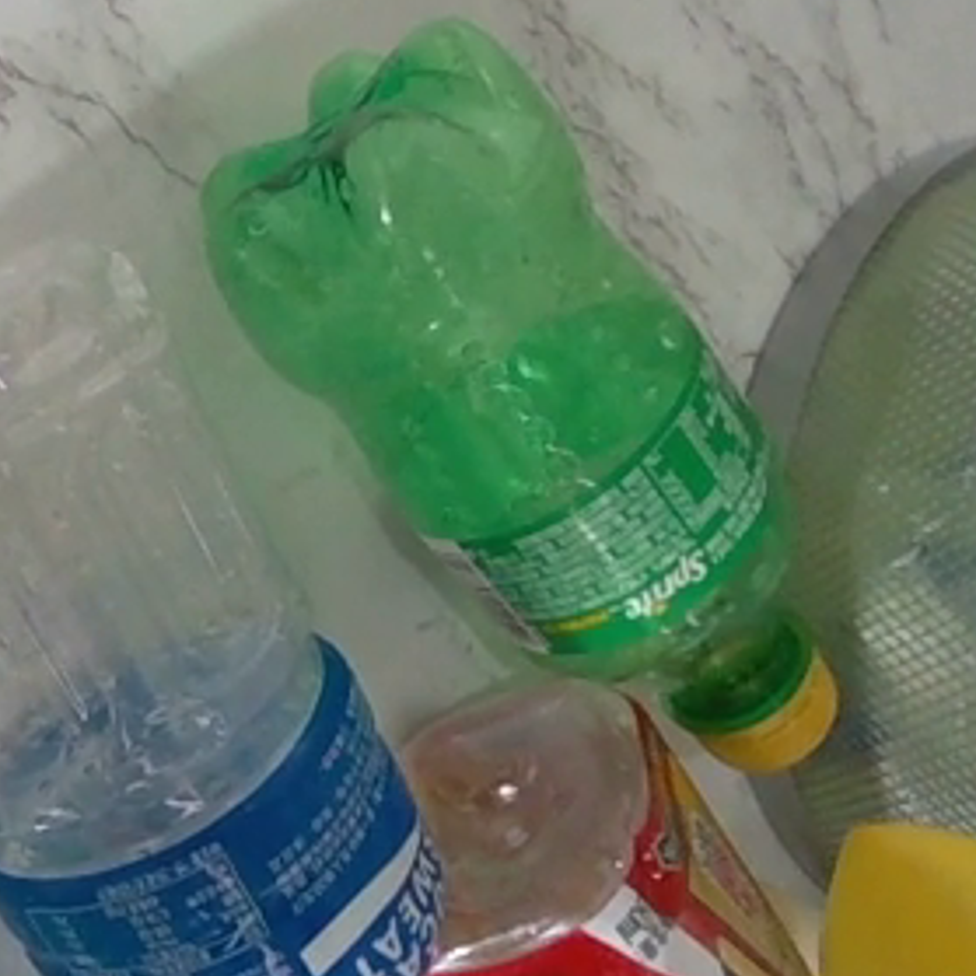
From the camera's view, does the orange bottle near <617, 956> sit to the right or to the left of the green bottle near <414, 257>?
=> right
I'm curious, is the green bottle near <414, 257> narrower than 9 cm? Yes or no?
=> yes
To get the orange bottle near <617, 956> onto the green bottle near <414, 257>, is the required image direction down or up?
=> up
